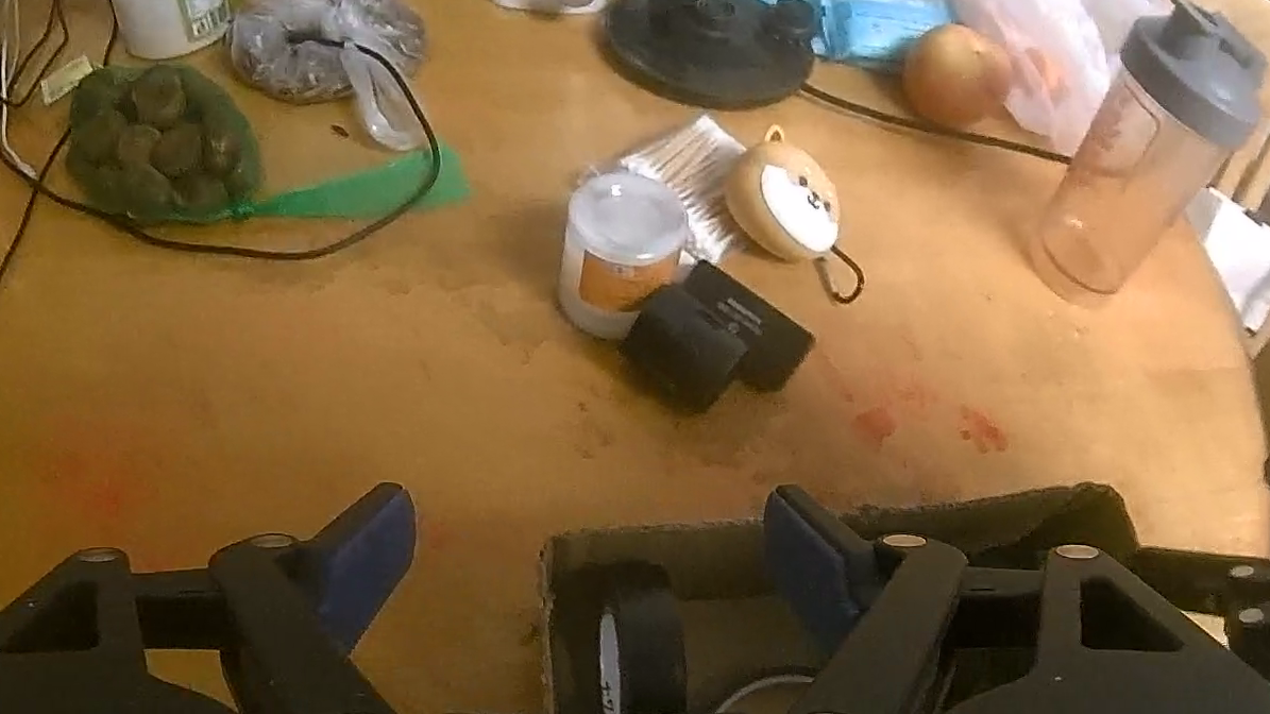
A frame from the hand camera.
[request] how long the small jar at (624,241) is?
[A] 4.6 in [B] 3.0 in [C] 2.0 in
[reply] [B] 3.0 in
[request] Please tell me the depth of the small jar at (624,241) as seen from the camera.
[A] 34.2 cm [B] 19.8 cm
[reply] [A] 34.2 cm
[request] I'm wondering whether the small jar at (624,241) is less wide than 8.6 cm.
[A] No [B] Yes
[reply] [B] Yes
